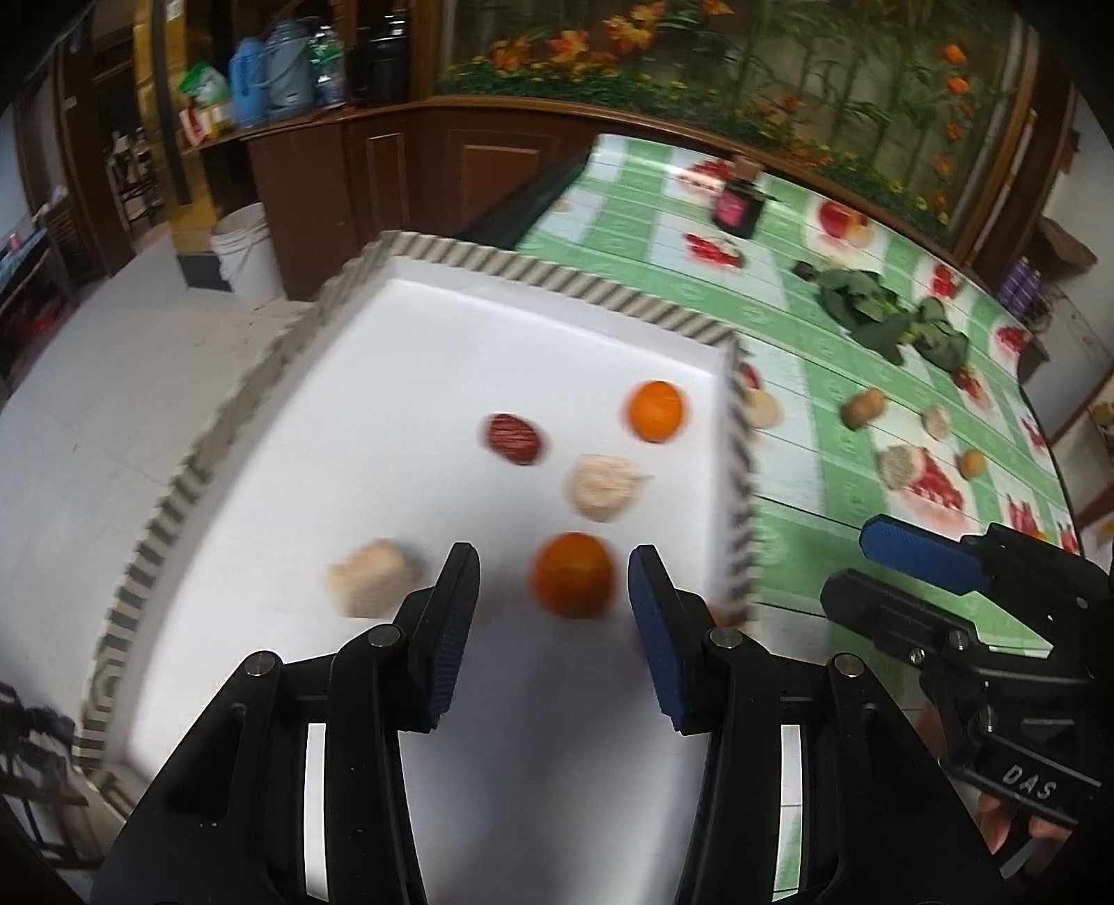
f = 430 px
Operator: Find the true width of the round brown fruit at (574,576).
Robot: Around 2.9 centimetres, I'd say.
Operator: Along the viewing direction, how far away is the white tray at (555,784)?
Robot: Estimated at 12.0 centimetres.
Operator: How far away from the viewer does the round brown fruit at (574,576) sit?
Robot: It's about 14.5 centimetres away.
